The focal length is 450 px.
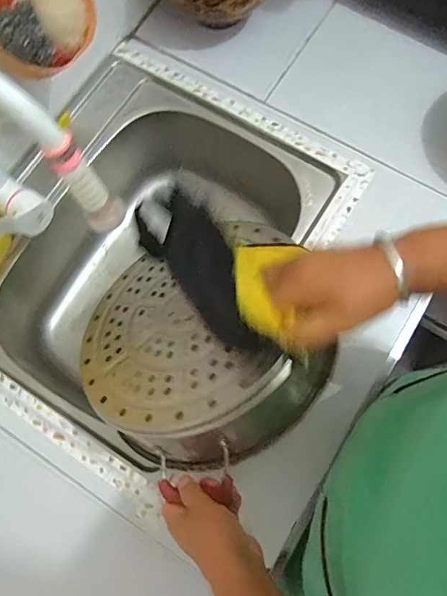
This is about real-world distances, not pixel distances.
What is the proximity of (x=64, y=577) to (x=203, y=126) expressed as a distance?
2.199 feet

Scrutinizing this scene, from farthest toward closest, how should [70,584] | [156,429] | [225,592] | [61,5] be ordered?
[70,584], [61,5], [156,429], [225,592]

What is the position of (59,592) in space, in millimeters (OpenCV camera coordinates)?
(-205, 369, 541)

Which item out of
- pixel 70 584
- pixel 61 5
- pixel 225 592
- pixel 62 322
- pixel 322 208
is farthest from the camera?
pixel 62 322

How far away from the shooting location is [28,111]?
352mm

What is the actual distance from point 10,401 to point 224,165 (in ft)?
1.595

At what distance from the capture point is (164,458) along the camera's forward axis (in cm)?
48.5

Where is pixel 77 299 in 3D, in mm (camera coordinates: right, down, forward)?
(-260, 4, 785)

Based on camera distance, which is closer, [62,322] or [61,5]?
[61,5]

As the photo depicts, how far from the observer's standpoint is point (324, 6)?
792 millimetres

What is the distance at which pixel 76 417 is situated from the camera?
0.569m

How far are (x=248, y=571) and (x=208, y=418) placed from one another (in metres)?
0.129

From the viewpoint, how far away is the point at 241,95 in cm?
73.1

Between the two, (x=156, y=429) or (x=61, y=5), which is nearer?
(x=156, y=429)

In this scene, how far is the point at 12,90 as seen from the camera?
13.41 inches

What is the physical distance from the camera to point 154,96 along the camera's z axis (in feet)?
2.336

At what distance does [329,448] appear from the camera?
727 mm

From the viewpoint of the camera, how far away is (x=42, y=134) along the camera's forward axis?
364 millimetres

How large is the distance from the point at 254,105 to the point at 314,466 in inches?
22.75

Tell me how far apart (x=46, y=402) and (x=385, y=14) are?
31.52 inches

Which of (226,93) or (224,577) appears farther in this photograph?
(226,93)

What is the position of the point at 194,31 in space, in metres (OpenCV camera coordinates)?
(-0.051, -0.449, 0.778)

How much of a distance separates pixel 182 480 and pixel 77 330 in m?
0.402
